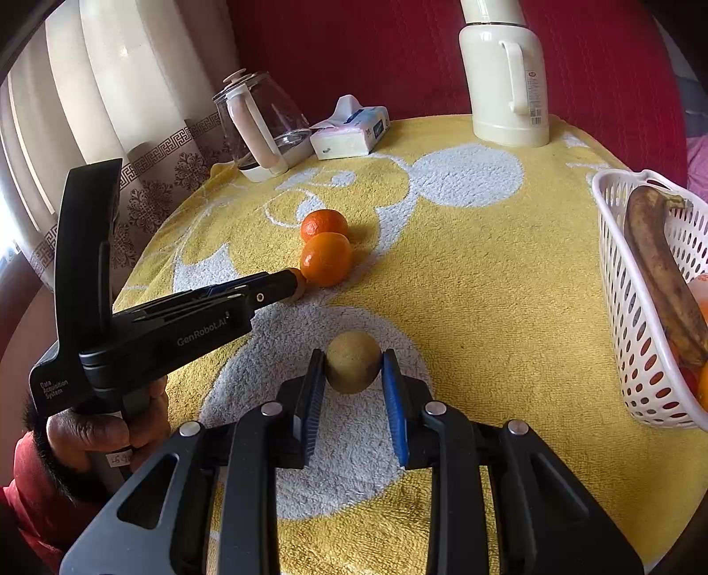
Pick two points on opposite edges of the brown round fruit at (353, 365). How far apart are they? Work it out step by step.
Physical size ≈ 2.8 cm
Endpoints: (353, 331), (353, 393)
Apparent size = 393 - 331 = 62 px
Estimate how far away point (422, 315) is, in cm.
16.5
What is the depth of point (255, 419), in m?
0.072
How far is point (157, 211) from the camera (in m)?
0.589
